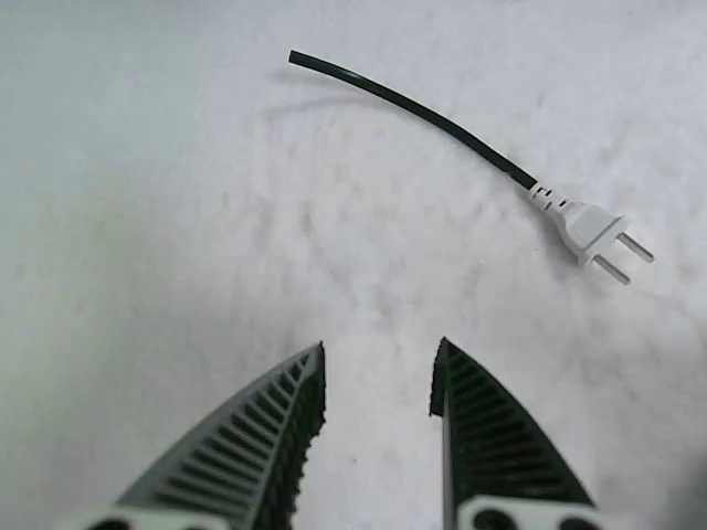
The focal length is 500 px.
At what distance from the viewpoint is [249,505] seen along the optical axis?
78 mm

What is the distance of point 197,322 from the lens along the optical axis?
0.710 ft

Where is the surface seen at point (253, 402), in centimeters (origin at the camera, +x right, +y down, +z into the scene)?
(-2.1, 2.8, 10.2)

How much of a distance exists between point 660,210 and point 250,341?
0.177 meters

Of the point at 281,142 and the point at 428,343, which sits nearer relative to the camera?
the point at 428,343

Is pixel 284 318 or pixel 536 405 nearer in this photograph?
pixel 536 405

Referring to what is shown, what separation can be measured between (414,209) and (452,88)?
63 millimetres

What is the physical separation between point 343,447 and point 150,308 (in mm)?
104

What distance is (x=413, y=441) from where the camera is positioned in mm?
190

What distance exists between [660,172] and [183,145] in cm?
21.5

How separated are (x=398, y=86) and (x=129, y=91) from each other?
0.140 metres

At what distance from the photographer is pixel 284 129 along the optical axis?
0.240 m

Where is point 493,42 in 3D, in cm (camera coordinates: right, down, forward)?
(6.6, -10.6, 23.8)

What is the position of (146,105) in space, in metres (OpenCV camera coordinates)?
(-0.107, -0.082, 0.256)

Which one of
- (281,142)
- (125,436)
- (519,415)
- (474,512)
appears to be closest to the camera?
(474,512)

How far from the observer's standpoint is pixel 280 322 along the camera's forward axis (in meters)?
0.211

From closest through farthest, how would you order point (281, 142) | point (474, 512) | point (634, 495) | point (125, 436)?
point (474, 512), point (634, 495), point (125, 436), point (281, 142)

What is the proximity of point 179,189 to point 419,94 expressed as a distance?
122 millimetres

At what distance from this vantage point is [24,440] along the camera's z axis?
0.694 feet

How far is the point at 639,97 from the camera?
0.719ft

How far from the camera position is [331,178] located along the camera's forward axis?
0.229 m

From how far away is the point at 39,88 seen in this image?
27.0cm

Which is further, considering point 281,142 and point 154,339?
point 281,142
